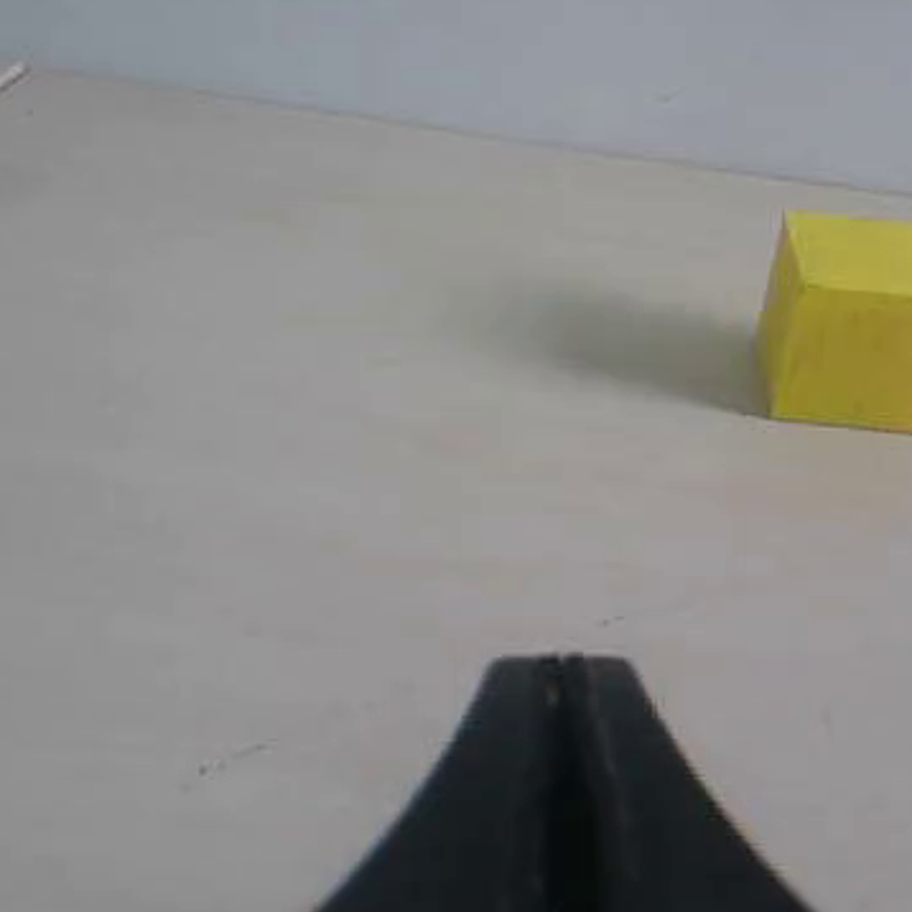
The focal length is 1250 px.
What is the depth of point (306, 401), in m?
0.46
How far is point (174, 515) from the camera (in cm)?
40.6
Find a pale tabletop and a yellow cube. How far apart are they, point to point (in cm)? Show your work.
Pale tabletop: at (128, 500), depth ~ 41.0 cm
Yellow cube: at (859, 319), depth ~ 44.9 cm
Gap in the image plane ~ 25.5 cm
Depth gap = 44.9 - 41.0 = 3.9 cm
Distance = sqrt(gap in the image plane**2 + depth gap**2) = sqrt(25.5**2 + 3.9**2) = 25.8 cm
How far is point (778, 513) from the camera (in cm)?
43.3
